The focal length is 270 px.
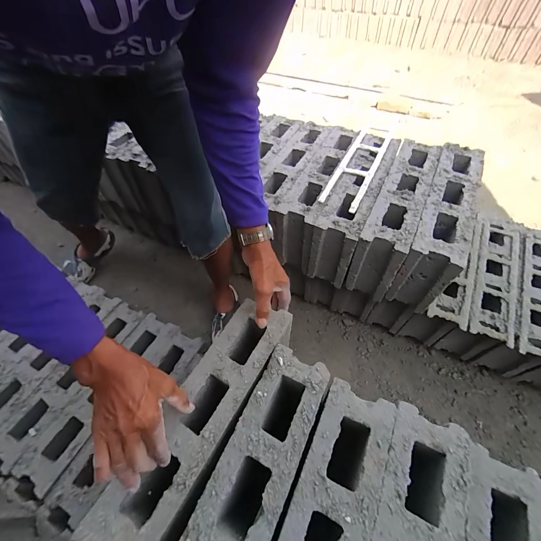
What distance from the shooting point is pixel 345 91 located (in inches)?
79.86

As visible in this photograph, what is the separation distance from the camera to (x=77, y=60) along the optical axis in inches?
9.44

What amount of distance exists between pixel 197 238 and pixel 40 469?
565 millimetres

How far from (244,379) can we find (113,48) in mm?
427

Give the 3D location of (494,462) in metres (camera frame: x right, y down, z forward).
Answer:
(0.299, 0.256, 0.364)

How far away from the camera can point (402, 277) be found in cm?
59.6

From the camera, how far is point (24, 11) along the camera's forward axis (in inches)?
7.95

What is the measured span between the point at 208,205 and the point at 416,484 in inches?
21.17

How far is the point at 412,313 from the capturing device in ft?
2.424

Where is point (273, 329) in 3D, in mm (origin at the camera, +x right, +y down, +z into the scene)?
(5, 103, 482)

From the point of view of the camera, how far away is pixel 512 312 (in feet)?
2.174

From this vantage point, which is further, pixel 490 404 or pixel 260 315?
pixel 490 404

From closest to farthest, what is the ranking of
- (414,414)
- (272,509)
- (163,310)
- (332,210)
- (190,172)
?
(272,509)
(414,414)
(190,172)
(332,210)
(163,310)

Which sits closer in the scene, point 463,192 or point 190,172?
point 190,172

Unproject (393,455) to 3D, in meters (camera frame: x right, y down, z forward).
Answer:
(0.164, 0.245, 0.364)

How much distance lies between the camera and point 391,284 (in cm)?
62.6

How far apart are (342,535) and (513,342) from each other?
578 mm

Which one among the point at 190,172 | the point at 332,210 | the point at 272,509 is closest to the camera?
the point at 272,509

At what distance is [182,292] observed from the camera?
1092 millimetres

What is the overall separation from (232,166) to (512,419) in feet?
3.271

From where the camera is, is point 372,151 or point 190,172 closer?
point 190,172

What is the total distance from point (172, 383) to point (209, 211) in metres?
0.318

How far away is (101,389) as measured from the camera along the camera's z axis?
0.330 metres
